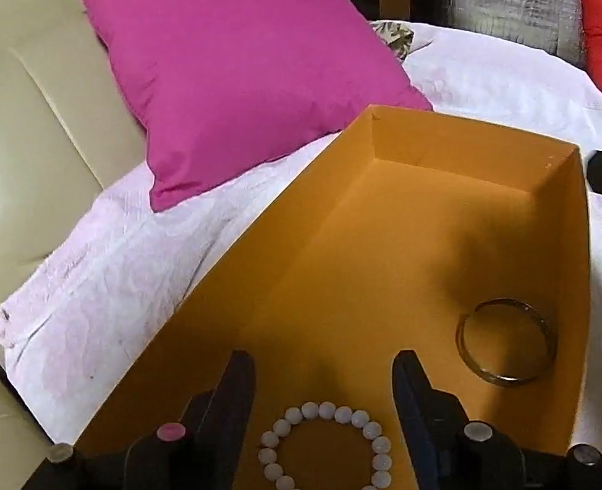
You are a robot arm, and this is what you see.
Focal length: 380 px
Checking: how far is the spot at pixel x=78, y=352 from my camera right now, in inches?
Roughly 10.3 in from the viewpoint.

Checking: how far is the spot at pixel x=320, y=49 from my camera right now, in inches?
Roughly 16.0 in from the viewpoint.

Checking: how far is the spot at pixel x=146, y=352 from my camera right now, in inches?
Roughly 6.8 in from the viewpoint.

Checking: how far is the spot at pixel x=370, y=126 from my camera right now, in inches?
Roughly 13.5 in from the viewpoint.

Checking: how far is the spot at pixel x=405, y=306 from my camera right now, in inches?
Roughly 9.2 in from the viewpoint.

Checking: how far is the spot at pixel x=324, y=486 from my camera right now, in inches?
Roughly 6.3 in from the viewpoint.

